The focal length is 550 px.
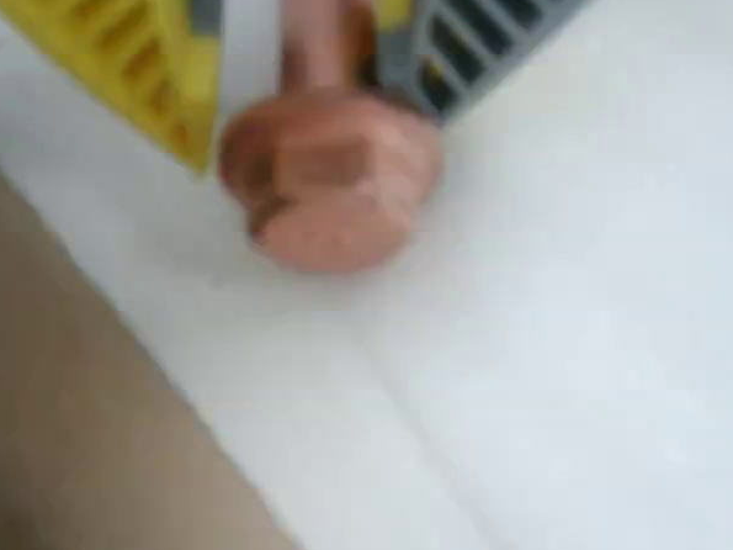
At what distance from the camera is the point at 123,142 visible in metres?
0.122

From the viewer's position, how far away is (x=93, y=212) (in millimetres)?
123

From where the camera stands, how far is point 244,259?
0.425 ft

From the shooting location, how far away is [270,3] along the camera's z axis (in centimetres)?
12.5

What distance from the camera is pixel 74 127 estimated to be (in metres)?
0.120

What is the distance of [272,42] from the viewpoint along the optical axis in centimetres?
12.6

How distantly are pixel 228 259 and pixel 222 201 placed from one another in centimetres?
1.3

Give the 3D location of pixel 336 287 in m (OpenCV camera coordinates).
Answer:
(-0.007, 0.003, 0.134)

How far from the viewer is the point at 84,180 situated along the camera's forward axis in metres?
0.122

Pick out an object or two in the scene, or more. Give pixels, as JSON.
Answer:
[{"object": "copper bolt", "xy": [327, 179]}]

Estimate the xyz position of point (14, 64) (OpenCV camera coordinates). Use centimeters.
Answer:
(-7.3, -4.3, 11.5)

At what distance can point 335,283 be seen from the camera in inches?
5.27
